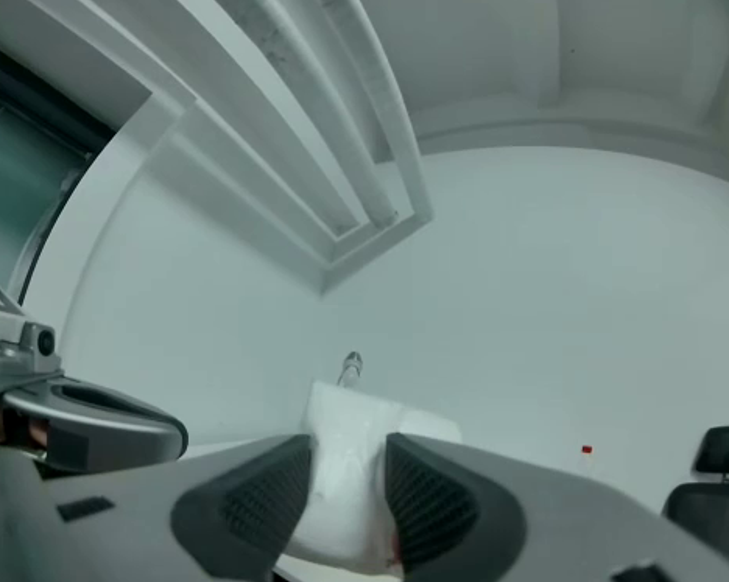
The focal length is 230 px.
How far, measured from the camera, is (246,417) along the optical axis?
74.9cm

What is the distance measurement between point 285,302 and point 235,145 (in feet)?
2.21

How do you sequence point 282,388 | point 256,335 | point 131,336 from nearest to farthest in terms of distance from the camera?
point 131,336 < point 256,335 < point 282,388

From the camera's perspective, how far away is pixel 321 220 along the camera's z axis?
4.042 ft

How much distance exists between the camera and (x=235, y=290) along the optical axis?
767 mm

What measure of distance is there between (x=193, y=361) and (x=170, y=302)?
0.654 feet

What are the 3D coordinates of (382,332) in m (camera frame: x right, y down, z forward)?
(0.079, 0.176, 0.998)

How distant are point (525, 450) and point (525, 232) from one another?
84.6cm

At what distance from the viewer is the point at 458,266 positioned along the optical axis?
98.1cm

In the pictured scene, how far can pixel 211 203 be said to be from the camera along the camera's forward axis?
68.7 cm

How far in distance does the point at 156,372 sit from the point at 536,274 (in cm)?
134.3

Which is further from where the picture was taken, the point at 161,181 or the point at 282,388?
the point at 282,388

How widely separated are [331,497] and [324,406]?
48 millimetres

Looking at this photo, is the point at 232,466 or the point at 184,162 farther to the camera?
the point at 184,162

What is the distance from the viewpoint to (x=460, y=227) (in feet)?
3.46

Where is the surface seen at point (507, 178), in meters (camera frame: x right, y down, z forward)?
(0.714, -0.574, 1.058)

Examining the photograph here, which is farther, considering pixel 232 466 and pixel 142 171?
pixel 142 171

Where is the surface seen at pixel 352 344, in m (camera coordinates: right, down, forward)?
(-0.051, 0.240, 1.030)

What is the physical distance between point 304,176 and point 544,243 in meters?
1.08

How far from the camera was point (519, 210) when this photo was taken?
3.176ft

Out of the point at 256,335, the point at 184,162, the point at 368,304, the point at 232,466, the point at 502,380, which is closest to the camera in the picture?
the point at 232,466

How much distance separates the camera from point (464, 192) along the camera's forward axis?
1.12 meters

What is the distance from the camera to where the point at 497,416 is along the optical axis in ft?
2.28
